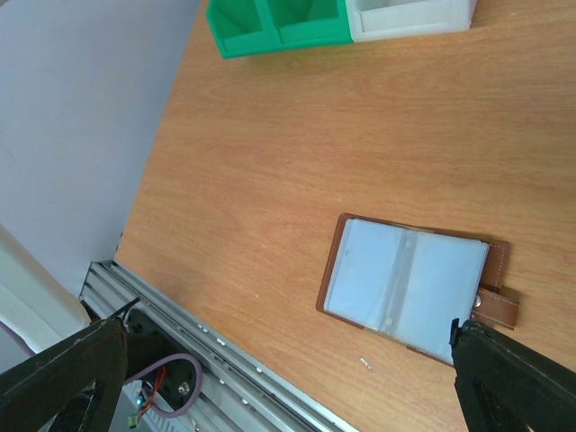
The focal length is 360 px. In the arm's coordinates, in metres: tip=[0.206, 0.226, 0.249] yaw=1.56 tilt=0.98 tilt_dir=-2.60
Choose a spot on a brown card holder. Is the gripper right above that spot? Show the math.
Brown card holder: at (492, 310)
Going straight down, the gripper lands at: (480, 337)
Error right in the image ≈ 0.014 m
Error up in the image ≈ 0.019 m
Image right, in the arm's axes = (cos(yaw), sin(yaw)) = (cos(1.56), sin(1.56)) = (0.011, 1.000)
Image up, in the arm's axes = (-sin(yaw), cos(yaw)) = (-1.000, 0.011)
Move = error right × image right + error up × image up = 0.014 × (0.011, 1.000) + 0.019 × (-1.000, 0.011) = (-0.019, 0.014) m
Target = tip + move = (0.206, 0.226) + (-0.019, 0.014) = (0.187, 0.240) m
Distance to move = √((-0.019)² + 0.014²) = 0.024 m
Lined up (within 0.02 m)? 0.024 ≥ 0.02, so no
